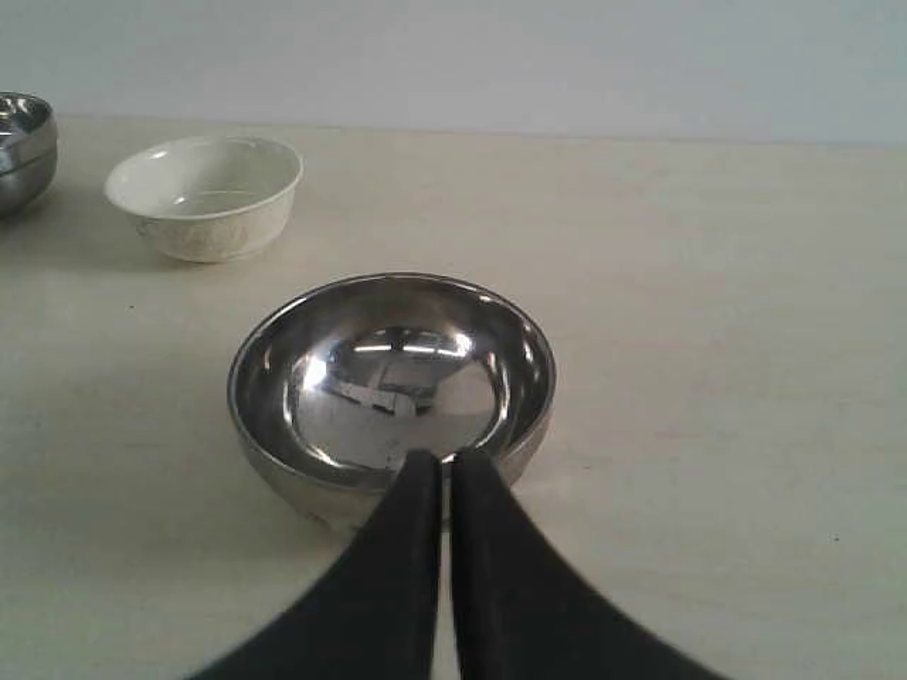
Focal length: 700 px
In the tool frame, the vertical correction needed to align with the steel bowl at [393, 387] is 9 cm down.
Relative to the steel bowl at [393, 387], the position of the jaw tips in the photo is lower.
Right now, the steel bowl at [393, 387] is 23 cm from the gripper tips.
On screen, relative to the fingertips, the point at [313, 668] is lower.
